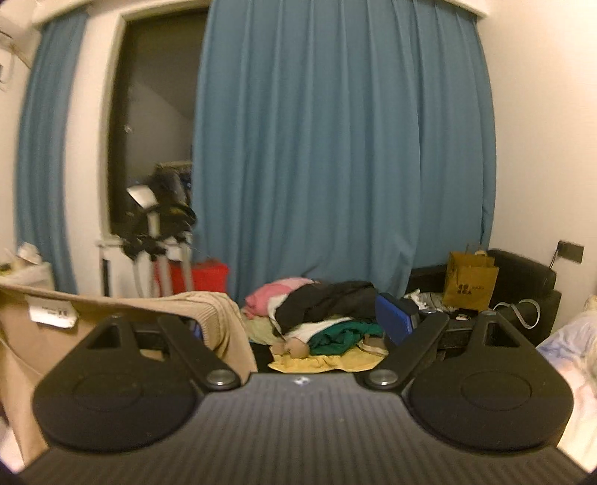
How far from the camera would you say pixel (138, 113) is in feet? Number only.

4.6

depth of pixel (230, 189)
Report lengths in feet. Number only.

4.3

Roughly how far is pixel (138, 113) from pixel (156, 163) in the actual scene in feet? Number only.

1.2

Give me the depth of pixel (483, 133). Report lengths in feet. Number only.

4.7

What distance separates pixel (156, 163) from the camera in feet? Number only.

4.9

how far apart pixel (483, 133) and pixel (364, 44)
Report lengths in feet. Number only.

3.1

